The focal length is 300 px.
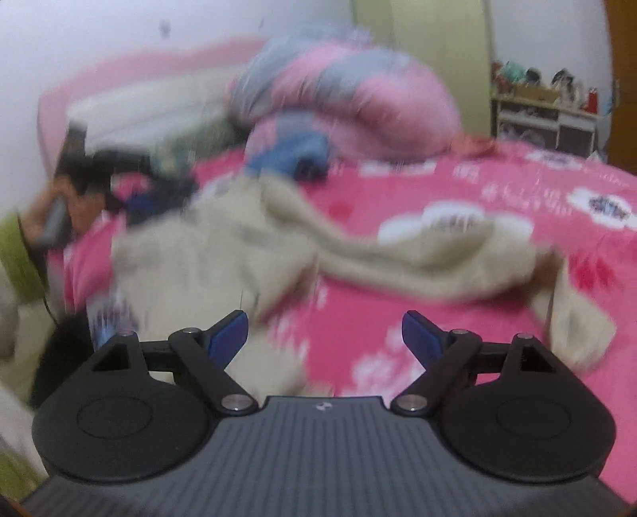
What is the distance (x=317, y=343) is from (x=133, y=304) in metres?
0.288

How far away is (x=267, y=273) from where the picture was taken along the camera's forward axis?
40.7cm

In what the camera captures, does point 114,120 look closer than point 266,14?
Yes

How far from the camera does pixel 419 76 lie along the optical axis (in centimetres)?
94.4

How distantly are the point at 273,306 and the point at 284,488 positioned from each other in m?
0.323

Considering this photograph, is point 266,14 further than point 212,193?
Yes

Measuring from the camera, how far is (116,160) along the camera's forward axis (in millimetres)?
338

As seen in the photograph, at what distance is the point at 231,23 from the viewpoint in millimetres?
1252

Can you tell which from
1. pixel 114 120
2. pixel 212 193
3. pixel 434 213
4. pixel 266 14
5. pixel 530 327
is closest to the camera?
pixel 530 327

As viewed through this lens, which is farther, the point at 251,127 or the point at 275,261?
the point at 251,127

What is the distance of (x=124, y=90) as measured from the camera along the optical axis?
944mm

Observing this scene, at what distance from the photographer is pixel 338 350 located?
0.933ft

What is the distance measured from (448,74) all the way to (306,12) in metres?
1.111

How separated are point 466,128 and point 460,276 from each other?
6.496ft

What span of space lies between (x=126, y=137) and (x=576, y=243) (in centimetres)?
150.0

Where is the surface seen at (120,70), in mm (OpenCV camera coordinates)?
(-901, -790, 905)

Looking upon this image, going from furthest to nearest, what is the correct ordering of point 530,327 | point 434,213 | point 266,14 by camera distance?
1. point 266,14
2. point 434,213
3. point 530,327

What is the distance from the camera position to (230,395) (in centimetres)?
6.1

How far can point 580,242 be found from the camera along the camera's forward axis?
0.378 metres

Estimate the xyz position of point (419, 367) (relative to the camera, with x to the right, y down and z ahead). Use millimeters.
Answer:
(88, 109, 250)

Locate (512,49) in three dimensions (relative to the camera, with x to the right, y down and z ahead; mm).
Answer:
(1454, -1541, 1553)

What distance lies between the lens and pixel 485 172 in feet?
2.297

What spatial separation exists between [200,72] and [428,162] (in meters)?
1.168
